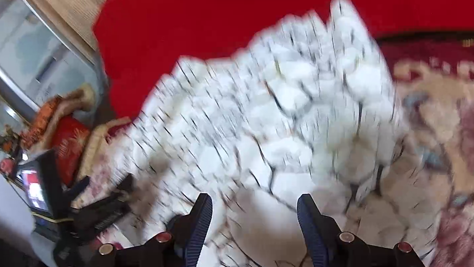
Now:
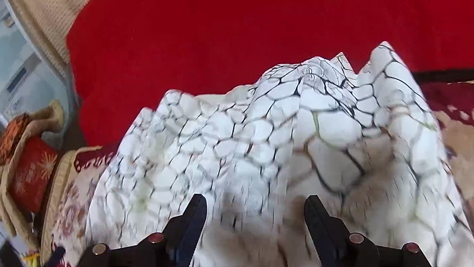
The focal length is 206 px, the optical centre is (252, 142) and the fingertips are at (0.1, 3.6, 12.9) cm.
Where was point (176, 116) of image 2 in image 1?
[187, 79]
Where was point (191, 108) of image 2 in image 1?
[201, 72]
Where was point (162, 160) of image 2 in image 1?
[176, 116]
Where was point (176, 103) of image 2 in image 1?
[186, 68]
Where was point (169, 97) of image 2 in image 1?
[183, 65]
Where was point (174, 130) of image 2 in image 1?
[188, 91]
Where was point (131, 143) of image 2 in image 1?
[154, 103]
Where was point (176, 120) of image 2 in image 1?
[188, 82]
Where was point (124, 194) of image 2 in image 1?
[147, 152]
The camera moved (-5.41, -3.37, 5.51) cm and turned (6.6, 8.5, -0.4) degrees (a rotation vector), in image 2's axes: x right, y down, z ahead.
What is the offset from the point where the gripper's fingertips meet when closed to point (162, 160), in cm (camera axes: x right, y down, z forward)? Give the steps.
Same point in image 1: (176, 116)
Lens distortion: too large to triangulate
Estimated depth ≈ 24.9 cm
Right of the camera ≈ -11.7 cm
Down from the camera ≈ 2.3 cm
Offset = (right, down, depth) - fingertips = (-11.7, 2.3, 24.9) - (0.1, 3.6, 12.9) = (-11.8, -1.3, 12.0) cm
Between the fingers? no
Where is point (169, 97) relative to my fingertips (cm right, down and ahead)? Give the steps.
Same point in image 1: (183, 65)
Lens distortion: too large to triangulate
Estimated depth ≈ 27.2 cm
Right of the camera ≈ -11.8 cm
Down from the camera ≈ -6.5 cm
Offset = (right, down, depth) - fingertips = (-11.8, -6.5, 27.2) - (0.1, 3.6, 12.9) = (-11.9, -10.1, 14.3) cm
Between the fingers? no
